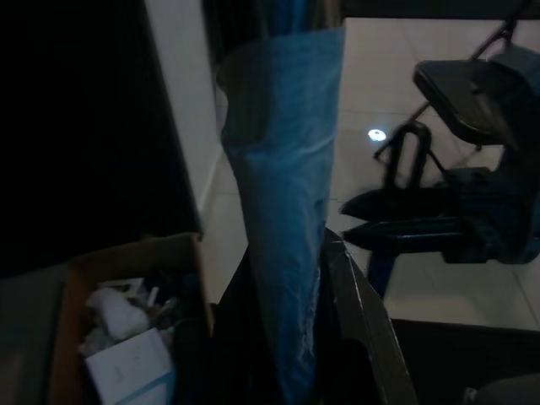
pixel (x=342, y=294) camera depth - 7.0 cm
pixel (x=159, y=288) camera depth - 75.3 cm
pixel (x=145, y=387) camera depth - 60.4 cm
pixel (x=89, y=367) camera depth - 61.5 cm
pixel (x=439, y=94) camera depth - 75.4 cm
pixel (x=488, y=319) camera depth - 80.0 cm
